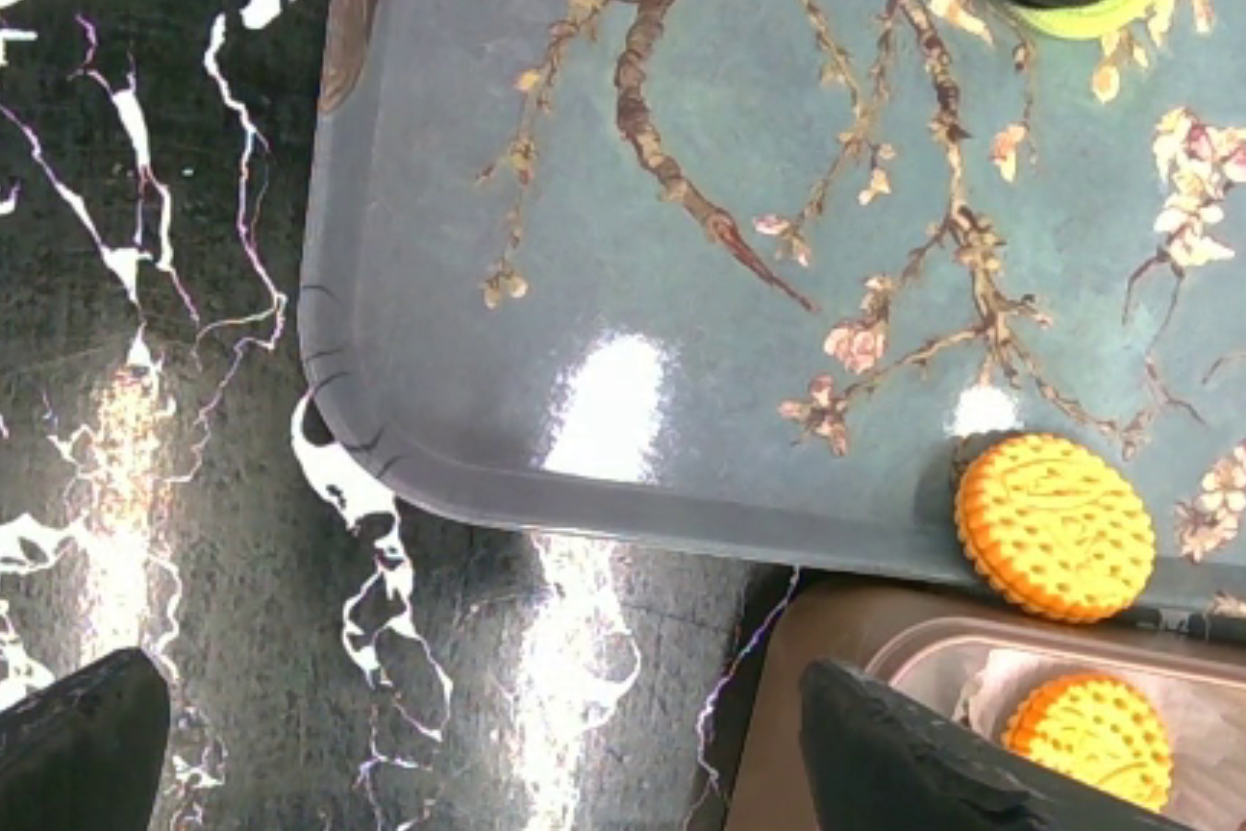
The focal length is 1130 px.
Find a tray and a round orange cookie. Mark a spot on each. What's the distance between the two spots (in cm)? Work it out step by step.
Tray: at (708, 108), depth: about 25.8 cm
Round orange cookie: at (1054, 526), depth: about 25.9 cm
Difference across the image: about 12.5 cm
Depth difference = 25.9 - 25.8 = 0.1 cm
Total distance = sqrt(difference across the image^2 + depth difference^2) = sqrt(12.5^2 + 0.1^2) = 12.5 cm
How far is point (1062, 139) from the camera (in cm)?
26.8
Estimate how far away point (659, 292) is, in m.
0.26
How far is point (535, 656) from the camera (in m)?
0.28
